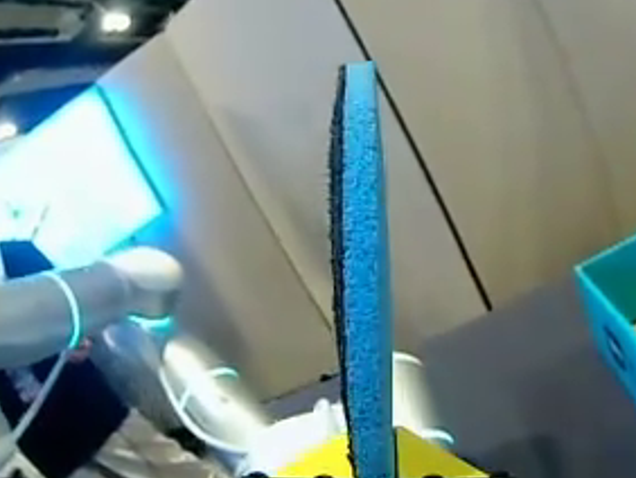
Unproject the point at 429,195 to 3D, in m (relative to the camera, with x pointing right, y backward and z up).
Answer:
(0.375, -1.573, 0.150)

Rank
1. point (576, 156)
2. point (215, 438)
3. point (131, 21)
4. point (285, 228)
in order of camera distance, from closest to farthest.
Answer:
point (215, 438), point (576, 156), point (285, 228), point (131, 21)

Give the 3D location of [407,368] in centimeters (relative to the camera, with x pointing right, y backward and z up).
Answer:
(9.5, -49.9, -14.2)

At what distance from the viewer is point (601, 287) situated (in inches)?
22.68

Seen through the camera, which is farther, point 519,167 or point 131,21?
point 131,21

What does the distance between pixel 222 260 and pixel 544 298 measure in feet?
5.145

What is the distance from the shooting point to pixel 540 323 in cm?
73.9

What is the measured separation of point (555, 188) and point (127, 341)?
4.990ft

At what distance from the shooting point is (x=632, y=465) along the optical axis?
40.2cm

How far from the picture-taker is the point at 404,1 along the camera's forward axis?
1.397 m

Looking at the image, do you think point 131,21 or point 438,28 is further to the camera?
point 131,21

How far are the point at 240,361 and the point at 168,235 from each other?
0.718m

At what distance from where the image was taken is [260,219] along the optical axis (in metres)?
2.073

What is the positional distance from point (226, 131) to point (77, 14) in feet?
11.619

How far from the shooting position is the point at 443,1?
1.404 m

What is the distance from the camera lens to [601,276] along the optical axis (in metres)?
0.571

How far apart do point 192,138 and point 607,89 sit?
1673 millimetres

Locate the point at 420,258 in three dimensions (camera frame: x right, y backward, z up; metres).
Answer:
(0.365, -1.666, -0.068)

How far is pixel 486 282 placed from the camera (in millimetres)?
1660

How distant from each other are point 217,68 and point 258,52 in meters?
0.230

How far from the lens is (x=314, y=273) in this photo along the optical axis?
2.081 meters

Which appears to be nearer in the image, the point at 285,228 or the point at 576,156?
the point at 576,156

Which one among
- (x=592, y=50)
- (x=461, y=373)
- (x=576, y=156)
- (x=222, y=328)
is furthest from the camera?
(x=222, y=328)
